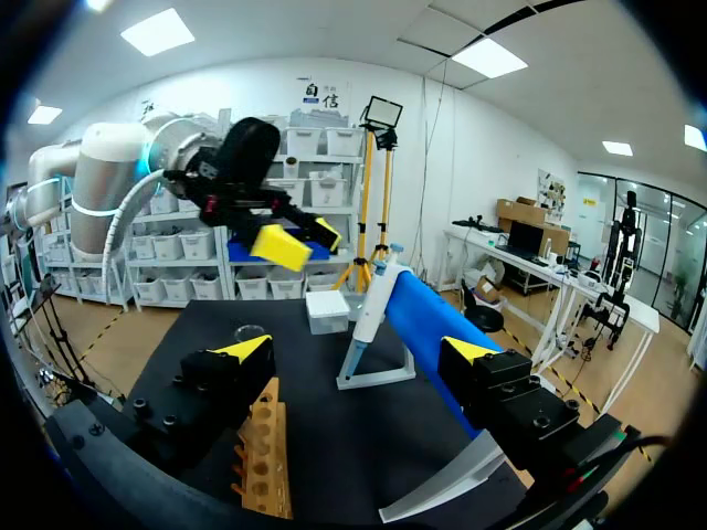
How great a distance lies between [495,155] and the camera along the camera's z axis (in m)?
2.647

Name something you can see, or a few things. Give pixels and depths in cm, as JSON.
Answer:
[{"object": "pipette", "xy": [373, 305], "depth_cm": 30.6}]

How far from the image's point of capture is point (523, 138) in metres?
2.685

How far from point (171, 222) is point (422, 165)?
285.3cm

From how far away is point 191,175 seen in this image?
0.621ft

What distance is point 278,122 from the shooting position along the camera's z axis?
160.9 centimetres

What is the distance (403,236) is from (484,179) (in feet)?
4.759

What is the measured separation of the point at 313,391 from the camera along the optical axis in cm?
39.7

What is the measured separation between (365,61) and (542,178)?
3430mm

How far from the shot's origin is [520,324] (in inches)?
75.00

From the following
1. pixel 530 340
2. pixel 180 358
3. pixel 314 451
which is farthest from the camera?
pixel 530 340

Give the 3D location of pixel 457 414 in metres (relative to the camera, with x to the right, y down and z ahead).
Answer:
(0.082, 0.130, 0.147)

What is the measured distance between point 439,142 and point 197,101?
282.0cm

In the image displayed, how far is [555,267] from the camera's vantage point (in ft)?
4.096

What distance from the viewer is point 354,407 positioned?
0.364 metres

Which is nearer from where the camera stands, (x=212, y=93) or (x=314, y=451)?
(x=314, y=451)

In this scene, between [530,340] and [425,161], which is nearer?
[530,340]

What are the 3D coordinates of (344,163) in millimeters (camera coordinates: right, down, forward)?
(-136, -910, 2141)
